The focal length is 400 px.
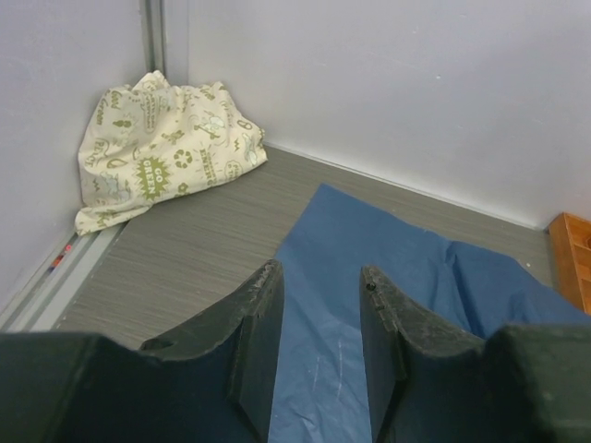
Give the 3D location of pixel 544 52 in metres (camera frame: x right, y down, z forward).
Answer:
(0.387, -0.264, 0.589)

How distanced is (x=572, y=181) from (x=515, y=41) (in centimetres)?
31.9

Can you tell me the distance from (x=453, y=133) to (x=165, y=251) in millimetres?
542

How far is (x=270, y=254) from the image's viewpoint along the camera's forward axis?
64.4 centimetres

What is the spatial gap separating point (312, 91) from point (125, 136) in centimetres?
32.6

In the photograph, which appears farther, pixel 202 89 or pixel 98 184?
pixel 202 89

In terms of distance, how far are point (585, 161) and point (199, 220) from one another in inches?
27.75

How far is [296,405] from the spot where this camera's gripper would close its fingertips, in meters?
0.410

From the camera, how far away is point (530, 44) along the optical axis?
58.7cm

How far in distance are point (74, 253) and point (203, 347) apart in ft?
2.000

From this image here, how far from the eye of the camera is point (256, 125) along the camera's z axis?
76.9 cm

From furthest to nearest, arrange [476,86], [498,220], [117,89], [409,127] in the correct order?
[498,220], [409,127], [476,86], [117,89]

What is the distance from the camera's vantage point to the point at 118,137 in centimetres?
61.0

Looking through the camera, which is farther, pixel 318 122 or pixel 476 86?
pixel 318 122

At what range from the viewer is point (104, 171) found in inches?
23.98

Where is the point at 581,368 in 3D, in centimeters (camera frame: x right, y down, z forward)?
(2.3, 1.2, 3.0)

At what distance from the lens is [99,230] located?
0.631m

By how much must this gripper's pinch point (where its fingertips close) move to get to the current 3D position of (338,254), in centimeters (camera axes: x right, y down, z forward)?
(6.4, 3.6, 51.6)

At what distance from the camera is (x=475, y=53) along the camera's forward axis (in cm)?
61.5

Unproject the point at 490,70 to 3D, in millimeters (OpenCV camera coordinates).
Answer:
(320, -247, 628)

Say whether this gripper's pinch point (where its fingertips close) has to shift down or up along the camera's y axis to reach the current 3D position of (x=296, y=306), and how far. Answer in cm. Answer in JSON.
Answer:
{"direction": "down", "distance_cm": 10.7}

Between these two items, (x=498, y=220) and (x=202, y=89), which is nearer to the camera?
(x=202, y=89)

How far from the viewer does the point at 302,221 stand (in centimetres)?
69.6

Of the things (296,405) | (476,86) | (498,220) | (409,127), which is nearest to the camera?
(296,405)

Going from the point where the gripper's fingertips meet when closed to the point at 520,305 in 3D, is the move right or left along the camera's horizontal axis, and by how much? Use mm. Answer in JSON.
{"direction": "right", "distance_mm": 334}

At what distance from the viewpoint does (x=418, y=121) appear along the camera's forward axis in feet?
2.370

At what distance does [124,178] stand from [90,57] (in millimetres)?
171
